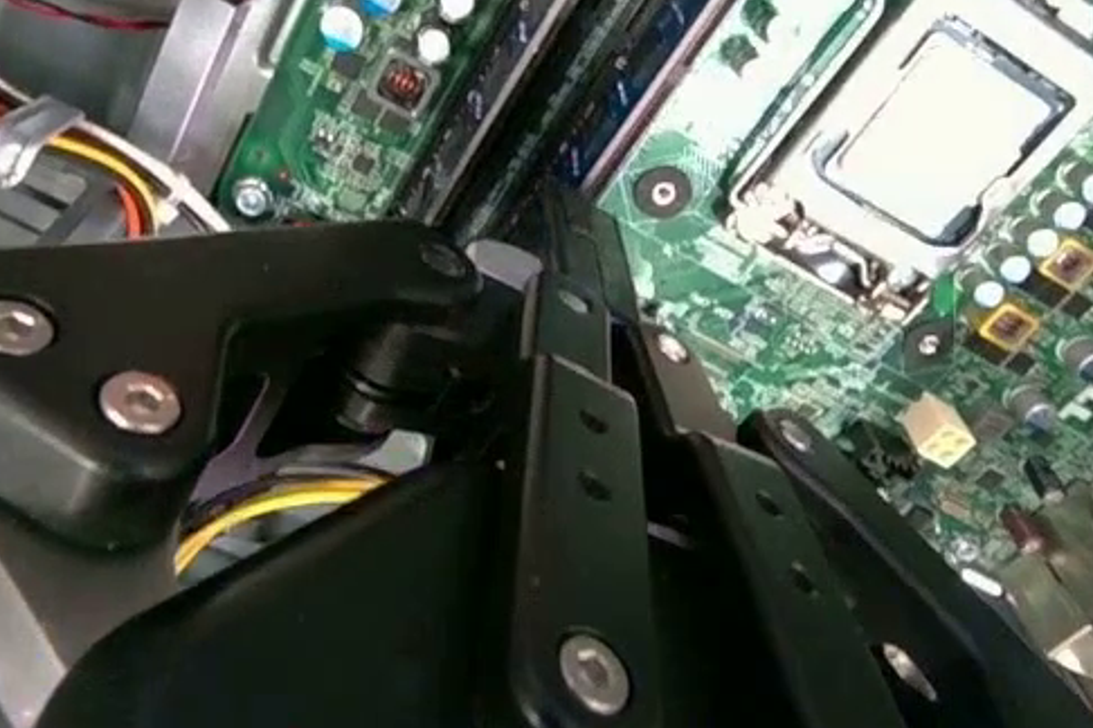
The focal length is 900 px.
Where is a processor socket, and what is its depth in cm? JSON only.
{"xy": [932, 131], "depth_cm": 17.3}
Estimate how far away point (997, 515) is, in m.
0.234
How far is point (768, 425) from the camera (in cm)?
12.3
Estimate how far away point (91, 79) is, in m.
0.186
